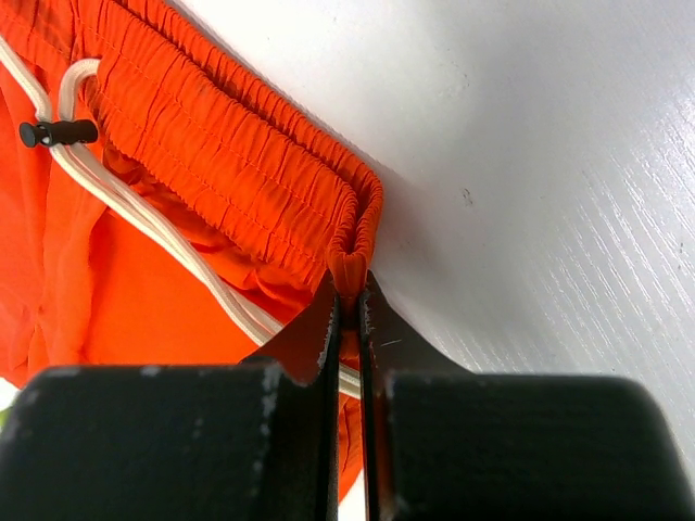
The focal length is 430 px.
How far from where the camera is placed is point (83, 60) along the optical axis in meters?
0.198

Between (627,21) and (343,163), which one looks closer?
(627,21)

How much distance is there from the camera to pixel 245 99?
0.572 feet

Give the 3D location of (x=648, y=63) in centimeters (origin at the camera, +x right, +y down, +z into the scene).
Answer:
(7.6, -5.4, 10.8)

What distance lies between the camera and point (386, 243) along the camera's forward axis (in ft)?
0.544

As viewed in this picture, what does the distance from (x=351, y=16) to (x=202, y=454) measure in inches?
6.00

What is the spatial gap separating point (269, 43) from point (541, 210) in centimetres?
12.0

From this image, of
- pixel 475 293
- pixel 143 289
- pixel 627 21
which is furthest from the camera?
pixel 143 289

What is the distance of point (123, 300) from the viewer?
258 millimetres

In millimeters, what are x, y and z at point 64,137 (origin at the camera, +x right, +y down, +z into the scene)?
(-143, -66, 202)

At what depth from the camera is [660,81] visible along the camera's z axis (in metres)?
0.108

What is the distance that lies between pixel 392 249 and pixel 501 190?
47mm

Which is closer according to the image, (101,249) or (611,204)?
(611,204)

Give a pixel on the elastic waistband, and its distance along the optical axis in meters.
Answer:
(250, 141), 0.173 meters

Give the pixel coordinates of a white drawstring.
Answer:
(141, 206)

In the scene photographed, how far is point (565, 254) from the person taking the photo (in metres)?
0.132

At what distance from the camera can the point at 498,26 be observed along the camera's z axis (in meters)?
0.122

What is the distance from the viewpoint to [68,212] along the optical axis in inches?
9.59
